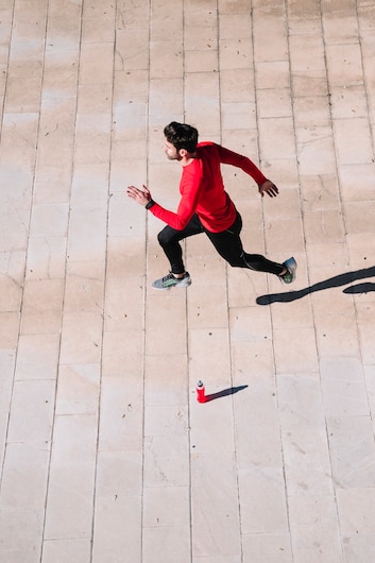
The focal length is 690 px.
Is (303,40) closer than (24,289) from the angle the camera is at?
No

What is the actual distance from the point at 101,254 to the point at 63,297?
71 centimetres

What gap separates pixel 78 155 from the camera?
894 cm

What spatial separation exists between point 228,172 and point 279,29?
251 cm

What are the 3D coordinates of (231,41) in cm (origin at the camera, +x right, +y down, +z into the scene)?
(61, -334, 969)

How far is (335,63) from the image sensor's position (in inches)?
371

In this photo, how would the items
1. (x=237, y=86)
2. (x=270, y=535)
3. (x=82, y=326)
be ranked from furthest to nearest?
(x=237, y=86) → (x=82, y=326) → (x=270, y=535)

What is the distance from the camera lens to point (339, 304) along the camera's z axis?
25.6 ft

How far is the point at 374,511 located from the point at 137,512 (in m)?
2.30

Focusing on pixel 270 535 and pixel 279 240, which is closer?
pixel 270 535

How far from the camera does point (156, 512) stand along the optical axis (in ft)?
22.3

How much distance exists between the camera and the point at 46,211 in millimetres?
8572

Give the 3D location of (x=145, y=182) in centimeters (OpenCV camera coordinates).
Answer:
(-53, -125, 872)

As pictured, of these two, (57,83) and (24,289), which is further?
(57,83)

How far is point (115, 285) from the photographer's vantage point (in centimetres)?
805

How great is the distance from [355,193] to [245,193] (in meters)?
1.32

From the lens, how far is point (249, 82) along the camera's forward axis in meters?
9.37

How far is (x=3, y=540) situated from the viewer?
6712mm

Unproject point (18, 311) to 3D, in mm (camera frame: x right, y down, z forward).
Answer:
(-1937, 347, 7935)

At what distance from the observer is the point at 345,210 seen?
27.5 feet

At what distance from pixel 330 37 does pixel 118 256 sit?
4382 millimetres

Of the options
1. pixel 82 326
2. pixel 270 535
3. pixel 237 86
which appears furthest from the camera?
pixel 237 86

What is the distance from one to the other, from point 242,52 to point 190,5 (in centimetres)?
115
